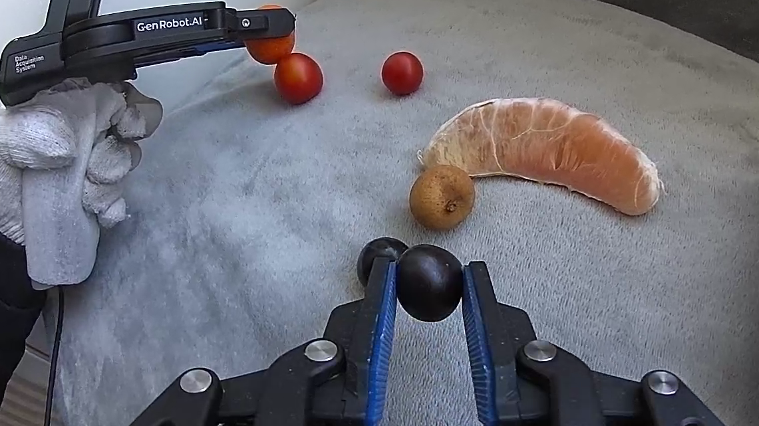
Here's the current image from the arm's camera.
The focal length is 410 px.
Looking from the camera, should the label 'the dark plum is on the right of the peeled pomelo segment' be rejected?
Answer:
yes
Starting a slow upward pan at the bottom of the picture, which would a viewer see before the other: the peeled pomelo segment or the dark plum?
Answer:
the dark plum
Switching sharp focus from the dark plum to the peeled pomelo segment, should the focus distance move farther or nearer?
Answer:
farther
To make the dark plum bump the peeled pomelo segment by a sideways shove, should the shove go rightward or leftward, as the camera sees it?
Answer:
rightward
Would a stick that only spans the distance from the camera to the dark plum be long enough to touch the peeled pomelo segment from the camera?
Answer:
no
